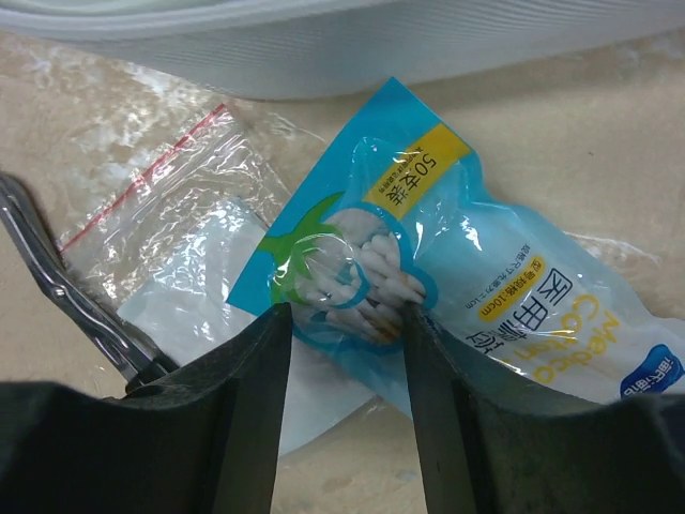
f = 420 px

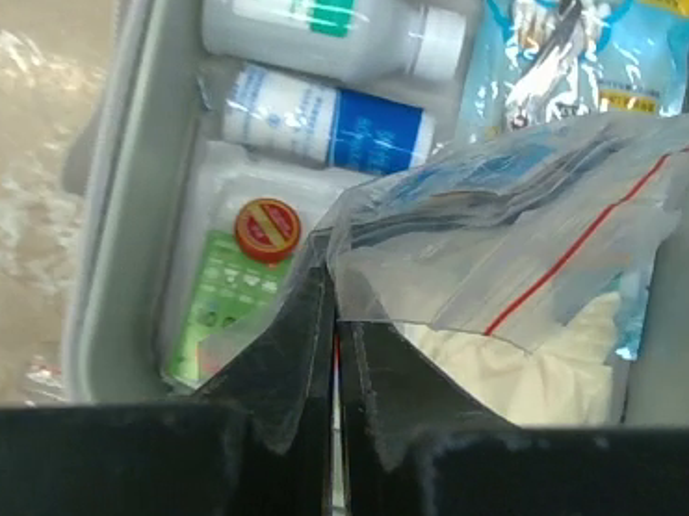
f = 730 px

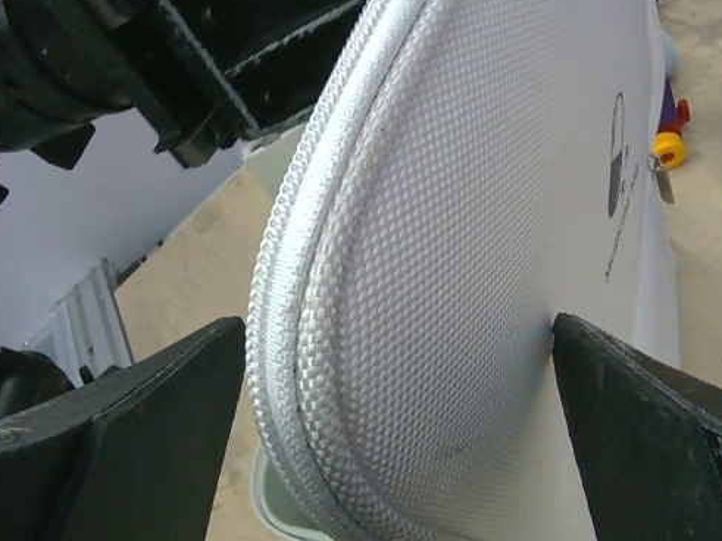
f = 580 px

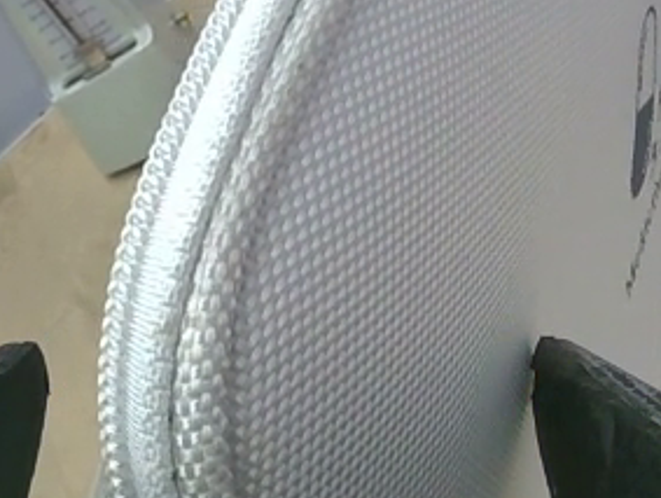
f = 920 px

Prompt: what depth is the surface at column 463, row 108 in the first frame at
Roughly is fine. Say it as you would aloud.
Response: Thirteen centimetres

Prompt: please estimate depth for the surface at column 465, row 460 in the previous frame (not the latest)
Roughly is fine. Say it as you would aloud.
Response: Eleven centimetres

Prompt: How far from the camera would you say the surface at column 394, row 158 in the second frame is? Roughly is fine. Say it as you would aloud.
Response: Twenty-eight centimetres

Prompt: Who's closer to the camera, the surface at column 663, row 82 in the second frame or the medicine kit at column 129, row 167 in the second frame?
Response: The medicine kit at column 129, row 167 in the second frame

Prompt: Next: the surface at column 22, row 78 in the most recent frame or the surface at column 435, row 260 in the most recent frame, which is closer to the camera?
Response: The surface at column 435, row 260 in the most recent frame

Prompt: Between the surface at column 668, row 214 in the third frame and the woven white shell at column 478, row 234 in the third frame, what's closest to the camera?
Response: The woven white shell at column 478, row 234 in the third frame

